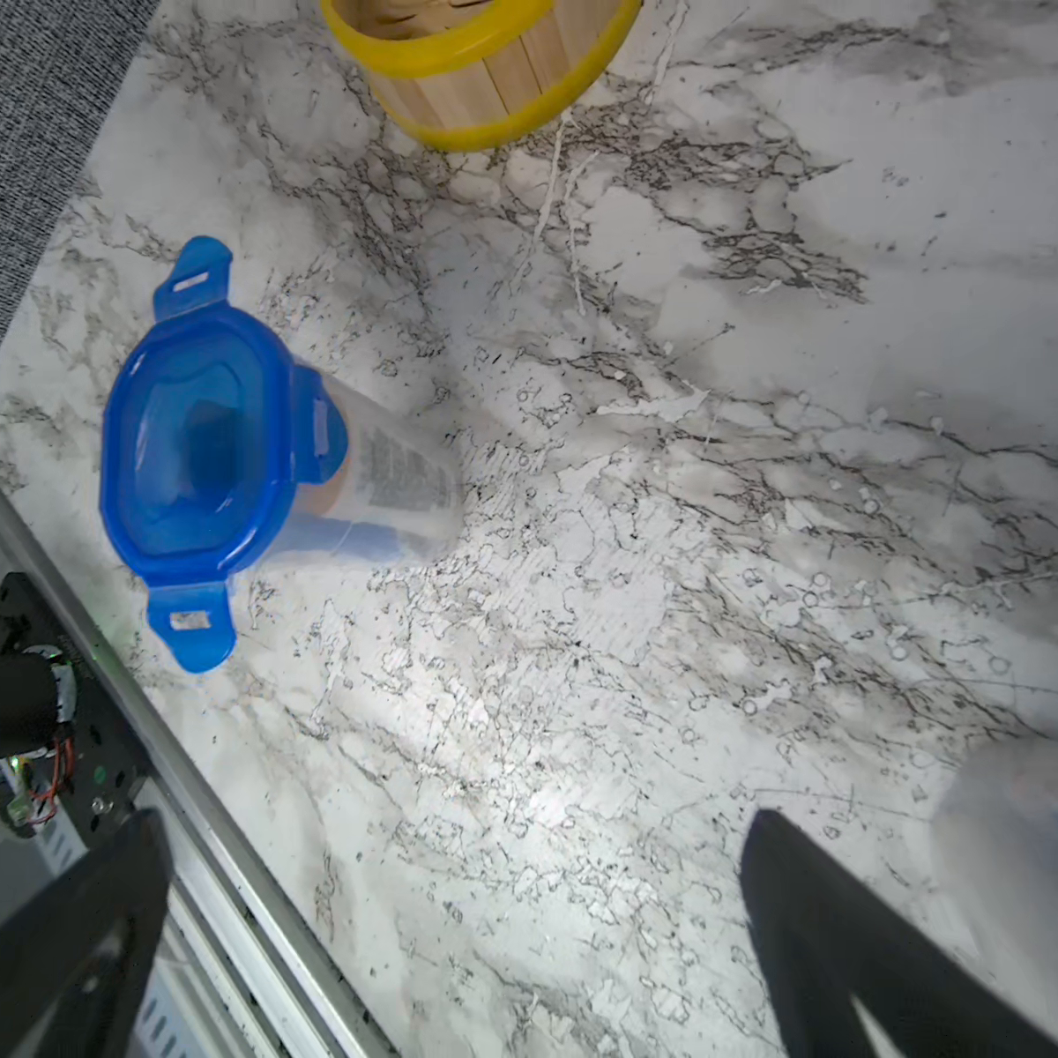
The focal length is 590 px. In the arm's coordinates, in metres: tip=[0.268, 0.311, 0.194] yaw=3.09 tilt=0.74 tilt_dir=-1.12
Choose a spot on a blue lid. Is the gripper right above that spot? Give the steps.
Blue lid: pixel (225, 428)
Where the gripper would land: (631, 707)
Gap right in the picture ≈ -0.097 m
Gap up in the picture ≈ 0.088 m
Picture right, in the arm's axes = (cos(yaw), sin(yaw)) = (cos(3.09), sin(3.09)) = (-0.999, 0.052)
Picture up, in the arm's axes = (-sin(yaw), cos(yaw)) = (-0.052, -0.999)
Move = gap right * picture right + gap up * picture up = -0.097 * (-0.999, 0.052) + 0.088 * (-0.052, -0.999) = (0.092, -0.093) m
Target = tip + move = (0.268, 0.311) + (0.092, -0.093) = (0.360, 0.218) m
Length of the move = sqrt(0.092^2 + (-0.093)^2) = 0.131 m
Lined up (within 0.02 m)? 0.131 >= 0.02, so no
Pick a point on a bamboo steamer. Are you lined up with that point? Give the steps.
Bamboo steamer: pixel (472, 71)
Where the gripper would land: (631, 707)
Gap right in the picture ≈ -0.054 m
Gap up in the picture ≈ 0.271 m
Picture right, in the arm's axes = (cos(yaw), sin(yaw)) = (cos(3.09), sin(3.09)) = (-0.999, 0.052)
Picture up, in the arm's axes = (-sin(yaw), cos(yaw)) = (-0.052, -0.999)
Move = gap right * picture right + gap up * picture up = -0.054 * (-0.999, 0.052) + 0.271 * (-0.052, -0.999) = (0.040, -0.274) m
Target = tip + move = (0.268, 0.311) + (0.040, -0.274) = (0.308, 0.037) m
Length of the move = sqrt(0.040^2 + (-0.274)^2) = 0.277 m
Lined up (within 0.02 m)? 0.277 >= 0.02, so no
